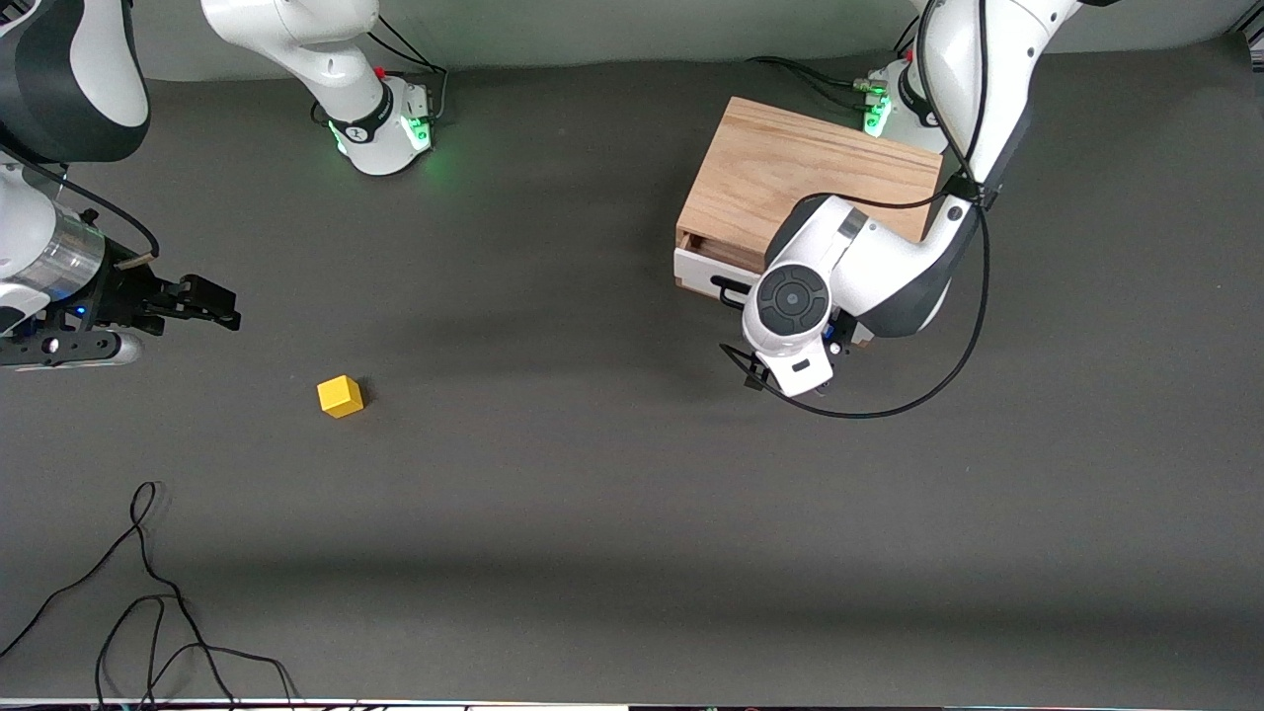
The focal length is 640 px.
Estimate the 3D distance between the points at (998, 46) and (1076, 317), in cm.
72.6
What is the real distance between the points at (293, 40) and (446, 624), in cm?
91.5
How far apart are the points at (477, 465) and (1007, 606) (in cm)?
83.6
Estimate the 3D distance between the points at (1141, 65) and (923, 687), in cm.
126.6
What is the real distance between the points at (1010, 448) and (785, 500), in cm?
37.1
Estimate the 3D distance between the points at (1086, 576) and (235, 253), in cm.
154.0
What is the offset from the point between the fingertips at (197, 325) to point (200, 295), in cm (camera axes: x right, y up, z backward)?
6.4, 2.6, 8.9
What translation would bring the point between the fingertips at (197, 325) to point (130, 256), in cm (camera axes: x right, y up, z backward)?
2.2, 6.0, 12.6
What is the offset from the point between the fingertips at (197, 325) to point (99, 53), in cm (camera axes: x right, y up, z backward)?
10.2, 19.0, 25.9
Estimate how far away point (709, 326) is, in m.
1.13
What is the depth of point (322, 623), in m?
0.98
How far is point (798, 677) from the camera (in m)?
0.93
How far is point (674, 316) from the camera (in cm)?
113.7
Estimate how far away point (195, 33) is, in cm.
128.7
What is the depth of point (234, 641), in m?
0.98
